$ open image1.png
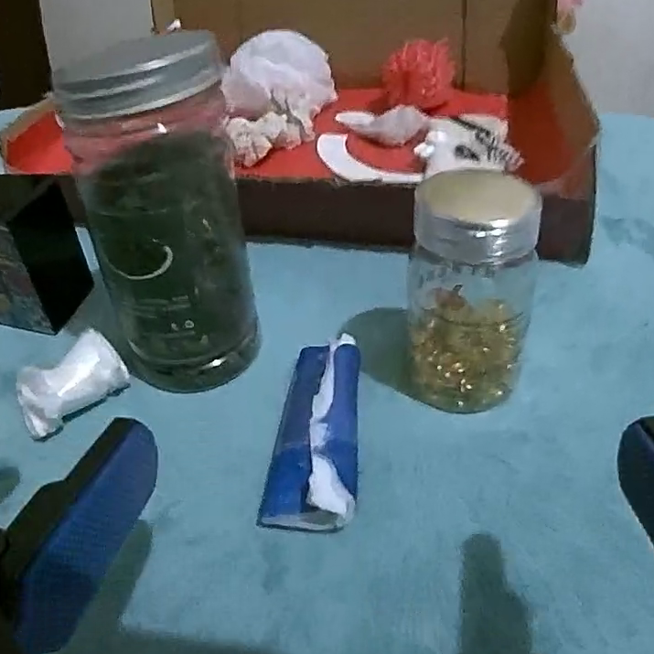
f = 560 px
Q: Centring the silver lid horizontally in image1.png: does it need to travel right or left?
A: left
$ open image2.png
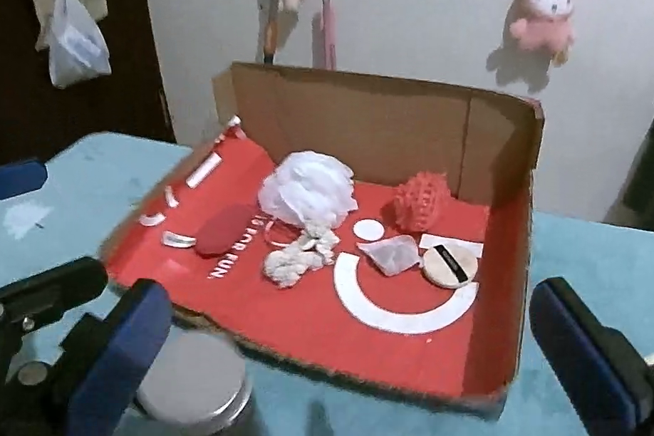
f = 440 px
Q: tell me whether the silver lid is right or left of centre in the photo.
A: left
